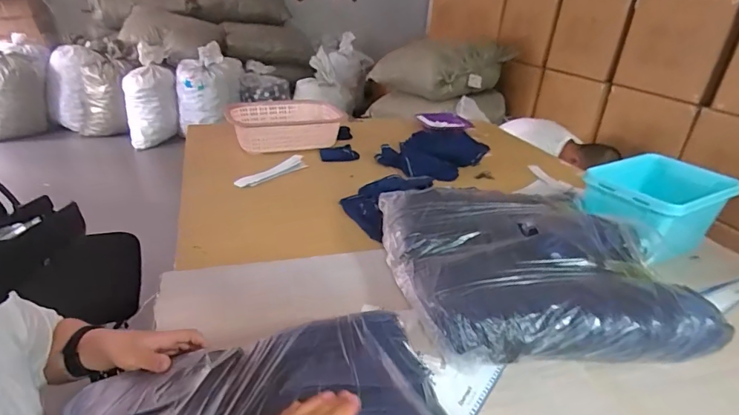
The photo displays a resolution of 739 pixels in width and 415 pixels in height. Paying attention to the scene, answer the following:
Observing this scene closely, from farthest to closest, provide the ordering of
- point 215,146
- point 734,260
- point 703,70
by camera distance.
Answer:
point 703,70, point 215,146, point 734,260

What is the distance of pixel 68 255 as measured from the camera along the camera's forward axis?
4.873ft

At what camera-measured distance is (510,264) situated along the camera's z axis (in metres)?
0.72

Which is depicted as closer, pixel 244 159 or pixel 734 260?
pixel 734 260

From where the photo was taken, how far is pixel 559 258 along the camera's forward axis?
742 mm

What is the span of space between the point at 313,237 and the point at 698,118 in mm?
2122

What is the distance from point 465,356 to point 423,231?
251mm

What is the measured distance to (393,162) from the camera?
1381 mm

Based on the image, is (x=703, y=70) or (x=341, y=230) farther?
(x=703, y=70)

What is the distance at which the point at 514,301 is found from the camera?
64.5cm

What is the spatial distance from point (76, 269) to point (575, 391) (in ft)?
5.13

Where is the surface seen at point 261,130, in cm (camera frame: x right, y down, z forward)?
(-32.9, -23.4, 135.9)

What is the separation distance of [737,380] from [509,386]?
1.184 feet

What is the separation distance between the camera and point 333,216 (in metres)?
1.12

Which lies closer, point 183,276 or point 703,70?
point 183,276

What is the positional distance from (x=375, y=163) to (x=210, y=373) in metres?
1.02

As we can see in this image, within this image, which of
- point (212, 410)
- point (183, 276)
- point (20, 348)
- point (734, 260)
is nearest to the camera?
point (212, 410)

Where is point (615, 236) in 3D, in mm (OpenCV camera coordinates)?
(429, 52, 835)

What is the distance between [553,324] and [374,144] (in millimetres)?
1181

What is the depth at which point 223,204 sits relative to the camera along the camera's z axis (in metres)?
1.11

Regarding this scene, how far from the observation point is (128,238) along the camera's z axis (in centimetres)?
154.3

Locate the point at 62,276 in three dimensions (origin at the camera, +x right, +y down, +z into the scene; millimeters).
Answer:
(-1065, 238, 1474)

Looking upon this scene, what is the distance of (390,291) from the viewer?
2.703ft
